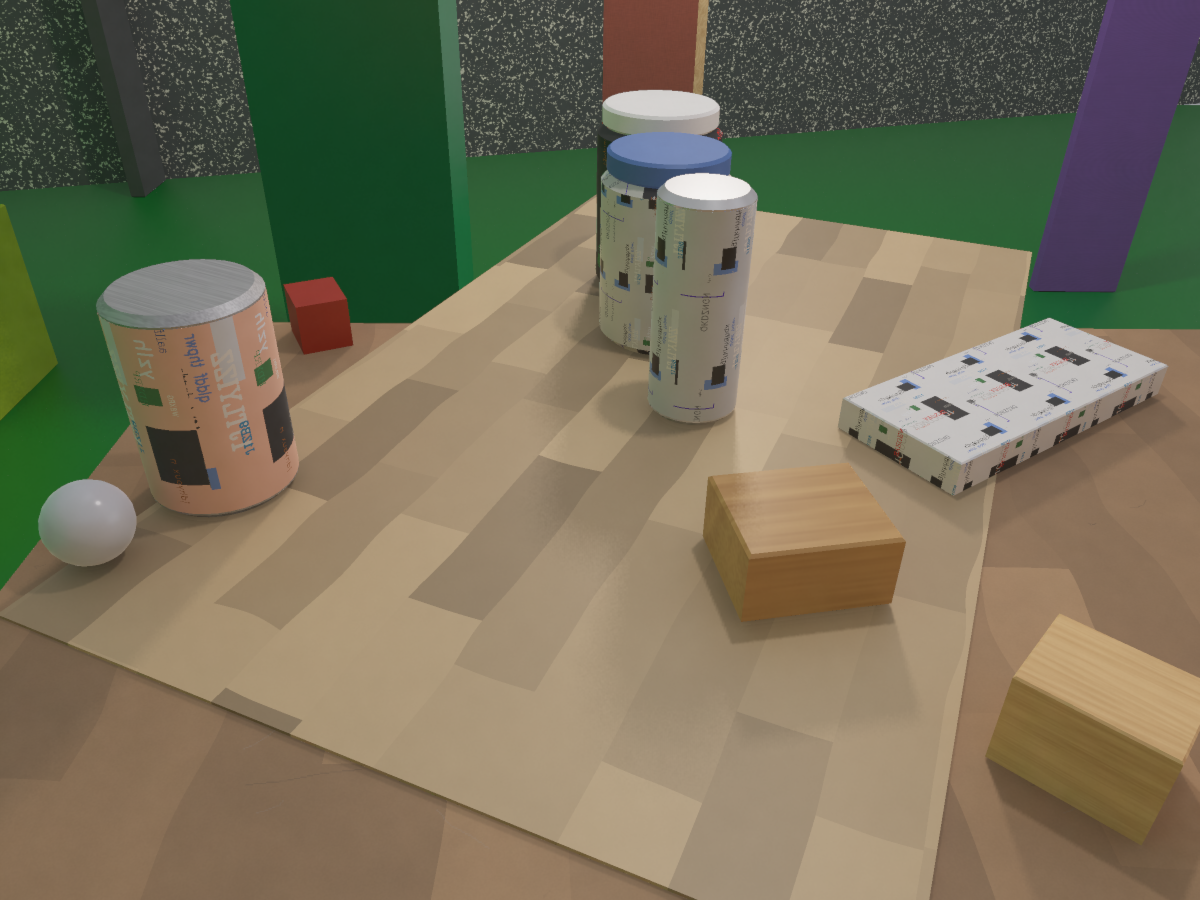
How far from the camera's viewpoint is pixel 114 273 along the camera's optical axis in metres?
2.811

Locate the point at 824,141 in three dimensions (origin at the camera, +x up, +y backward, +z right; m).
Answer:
(1.345, -4.139, 0.979)

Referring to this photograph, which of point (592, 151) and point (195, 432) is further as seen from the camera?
point (592, 151)

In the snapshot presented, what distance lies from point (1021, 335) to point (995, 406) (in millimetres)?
104

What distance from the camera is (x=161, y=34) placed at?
3.327m

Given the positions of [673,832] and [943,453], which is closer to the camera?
[673,832]

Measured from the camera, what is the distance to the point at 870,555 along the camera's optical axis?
16.01 inches

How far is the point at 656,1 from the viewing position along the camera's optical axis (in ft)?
7.296

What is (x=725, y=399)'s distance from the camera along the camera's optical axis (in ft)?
1.798

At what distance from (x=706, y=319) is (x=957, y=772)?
261 mm

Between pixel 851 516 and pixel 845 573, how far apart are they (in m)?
0.026

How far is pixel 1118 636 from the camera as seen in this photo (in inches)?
16.30

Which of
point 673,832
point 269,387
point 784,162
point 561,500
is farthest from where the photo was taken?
point 784,162

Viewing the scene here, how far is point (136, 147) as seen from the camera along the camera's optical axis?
3322mm

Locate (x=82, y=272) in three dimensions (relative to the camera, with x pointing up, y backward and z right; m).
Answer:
(0.526, -2.814, -1.534)

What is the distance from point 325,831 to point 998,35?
483.8cm

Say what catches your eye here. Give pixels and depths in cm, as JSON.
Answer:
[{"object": "block", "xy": [318, 315], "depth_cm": 61.8}, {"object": "ball", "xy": [87, 522], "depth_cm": 42.0}]

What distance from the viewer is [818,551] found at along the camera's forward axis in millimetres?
400
